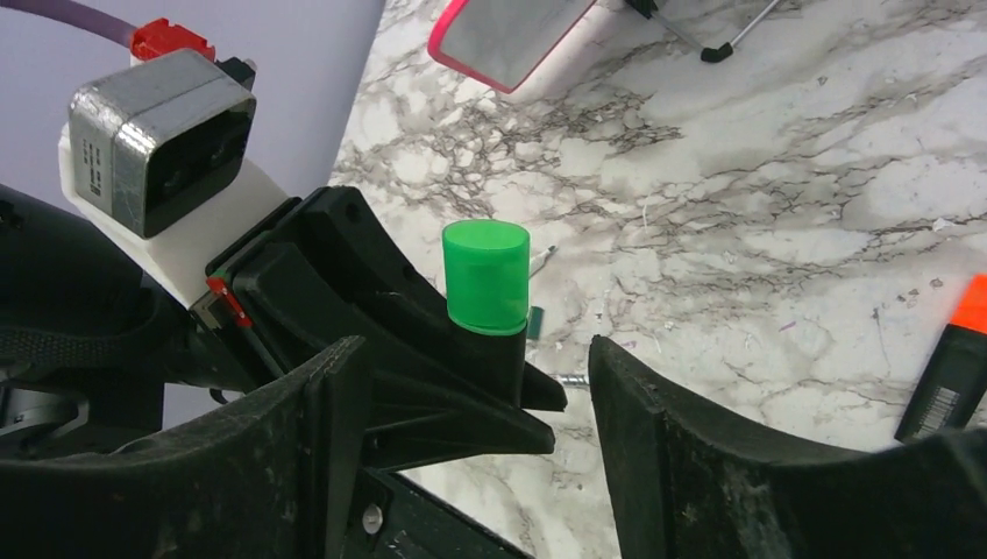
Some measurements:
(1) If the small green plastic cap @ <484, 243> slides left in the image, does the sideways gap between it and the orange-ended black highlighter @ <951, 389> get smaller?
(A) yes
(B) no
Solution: B
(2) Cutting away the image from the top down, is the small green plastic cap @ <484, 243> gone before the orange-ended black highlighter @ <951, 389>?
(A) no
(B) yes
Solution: B
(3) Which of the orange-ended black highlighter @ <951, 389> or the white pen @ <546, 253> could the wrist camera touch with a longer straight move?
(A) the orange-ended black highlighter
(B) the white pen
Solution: B
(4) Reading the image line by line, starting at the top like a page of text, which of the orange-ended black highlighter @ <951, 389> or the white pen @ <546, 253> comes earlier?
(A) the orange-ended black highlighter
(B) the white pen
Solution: B
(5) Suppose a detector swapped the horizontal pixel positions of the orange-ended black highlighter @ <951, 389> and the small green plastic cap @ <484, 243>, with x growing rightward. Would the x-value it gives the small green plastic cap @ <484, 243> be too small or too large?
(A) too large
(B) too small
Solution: A
